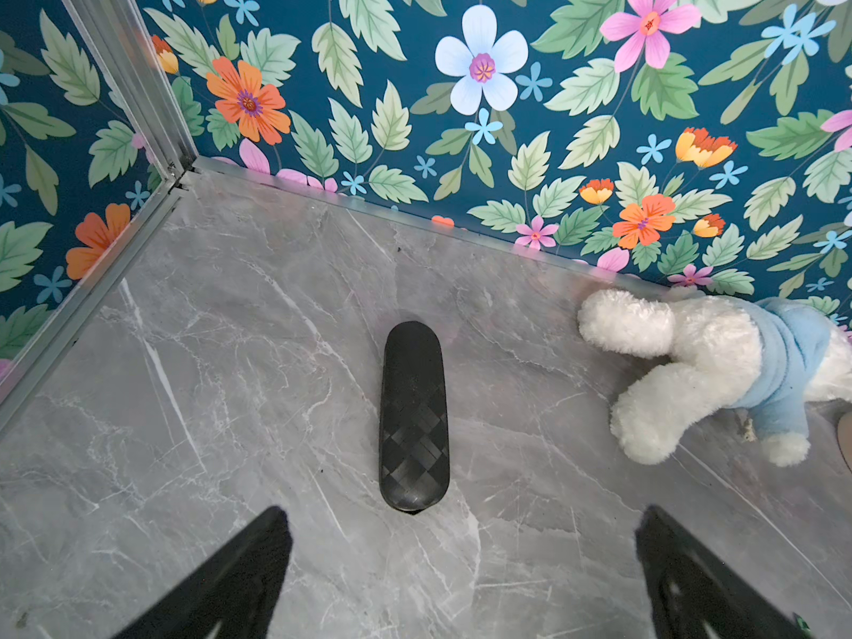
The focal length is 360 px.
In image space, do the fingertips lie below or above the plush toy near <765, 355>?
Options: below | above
below
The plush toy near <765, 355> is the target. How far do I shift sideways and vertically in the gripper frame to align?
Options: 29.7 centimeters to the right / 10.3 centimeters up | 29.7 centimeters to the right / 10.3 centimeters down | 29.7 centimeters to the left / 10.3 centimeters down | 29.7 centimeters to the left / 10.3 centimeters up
29.7 centimeters to the right / 10.3 centimeters down
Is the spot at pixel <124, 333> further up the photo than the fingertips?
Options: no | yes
yes
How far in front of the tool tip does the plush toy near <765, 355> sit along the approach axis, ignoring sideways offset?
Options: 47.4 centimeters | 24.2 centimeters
24.2 centimeters
